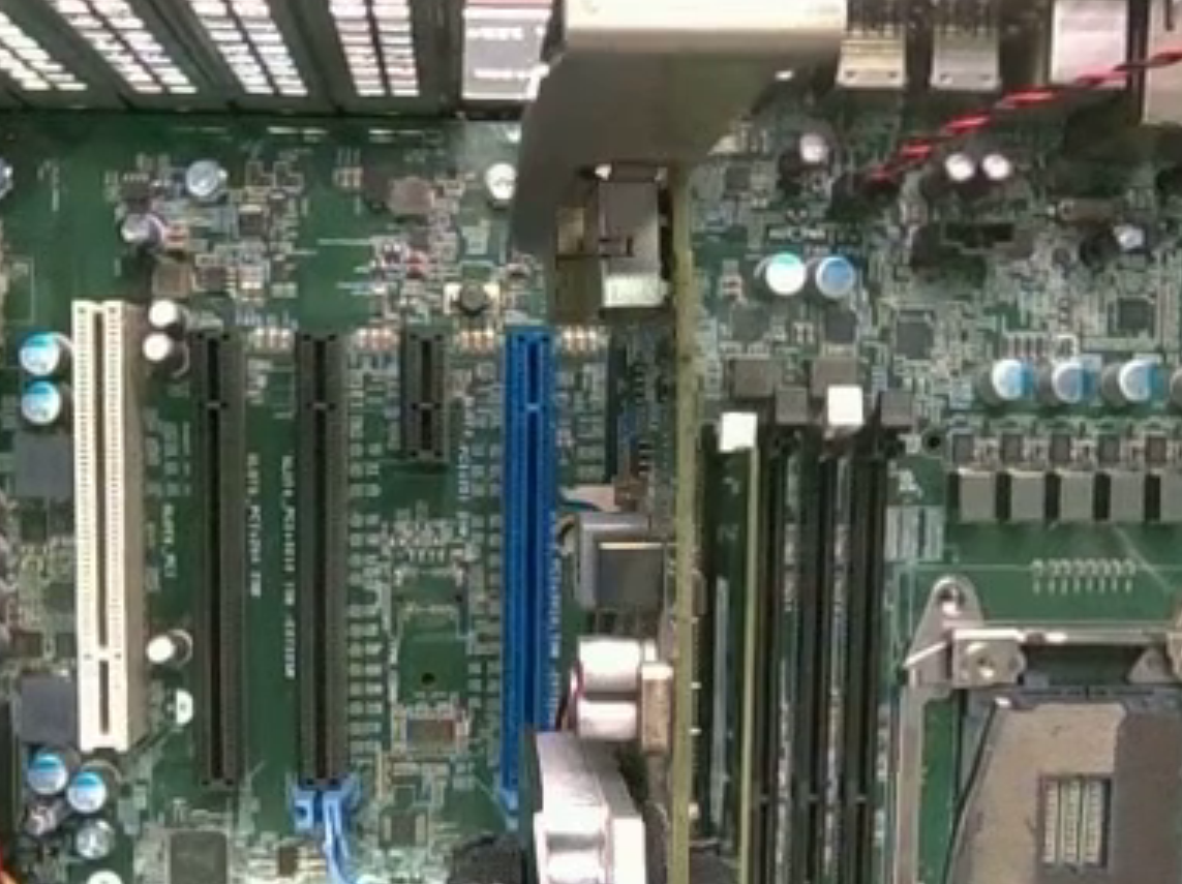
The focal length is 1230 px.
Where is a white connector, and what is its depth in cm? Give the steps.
Pixel: (107, 330)
Endpoints: (105, 301), (114, 748)
Apparent size = √((114 - 105)² + (748 - 301)²) = 447 px
Physical size ≈ 8.5 cm
Distance = focal length × physical size / apparent size = 1230 × 8.5 / 447 = 23.4 cm
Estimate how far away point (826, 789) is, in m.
0.252
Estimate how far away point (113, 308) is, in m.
0.227
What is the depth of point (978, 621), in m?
0.252
